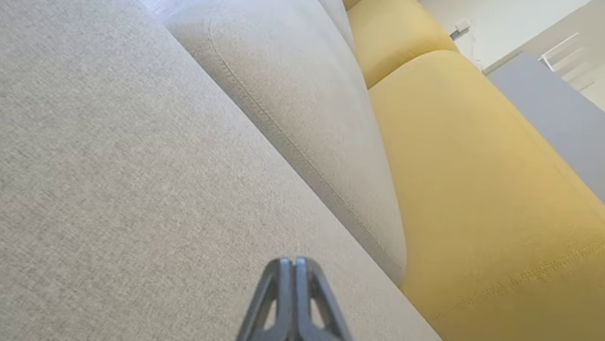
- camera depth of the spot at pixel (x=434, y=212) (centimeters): 94.1
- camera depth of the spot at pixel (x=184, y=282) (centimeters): 22.3
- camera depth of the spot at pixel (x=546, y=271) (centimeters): 71.5
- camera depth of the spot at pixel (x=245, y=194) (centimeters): 32.8
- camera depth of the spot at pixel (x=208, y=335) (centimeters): 21.5
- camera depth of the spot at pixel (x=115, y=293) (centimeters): 18.7
